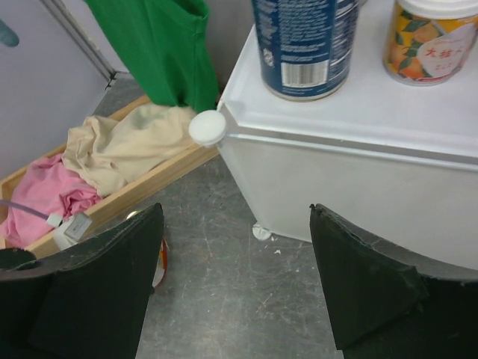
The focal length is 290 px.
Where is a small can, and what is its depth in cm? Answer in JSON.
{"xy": [304, 35], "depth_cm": 20.7}
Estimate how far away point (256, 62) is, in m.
0.30
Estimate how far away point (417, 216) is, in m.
0.30
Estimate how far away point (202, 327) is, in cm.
48.7
